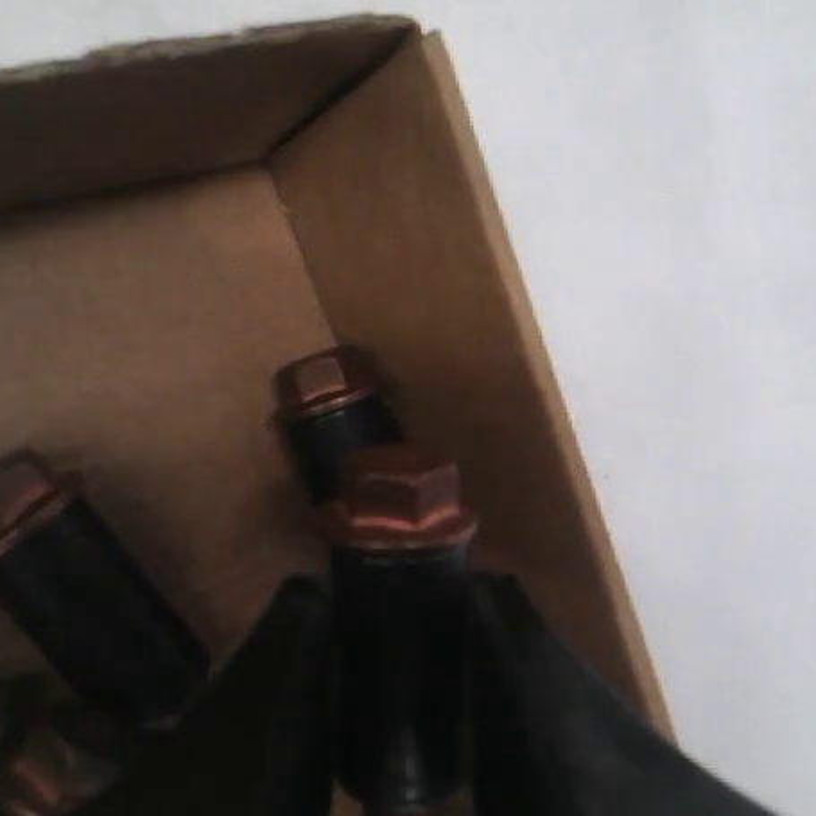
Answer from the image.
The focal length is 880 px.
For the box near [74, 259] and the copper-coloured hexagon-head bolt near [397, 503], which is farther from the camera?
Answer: box
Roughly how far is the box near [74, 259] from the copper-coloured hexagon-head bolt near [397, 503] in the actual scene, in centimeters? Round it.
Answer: 8
